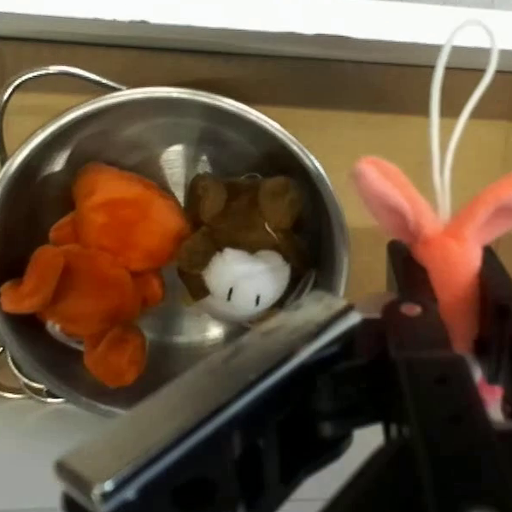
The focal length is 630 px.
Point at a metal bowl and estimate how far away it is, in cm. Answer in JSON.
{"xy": [139, 131], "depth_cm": 23.7}
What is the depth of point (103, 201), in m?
0.22
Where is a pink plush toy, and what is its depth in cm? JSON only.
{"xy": [452, 277], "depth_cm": 14.5}
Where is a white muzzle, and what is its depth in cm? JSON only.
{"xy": [246, 279], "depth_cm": 23.1}
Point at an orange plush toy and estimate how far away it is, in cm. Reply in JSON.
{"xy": [114, 251], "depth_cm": 22.2}
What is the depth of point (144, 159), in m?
0.24
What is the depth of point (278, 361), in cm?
10.9
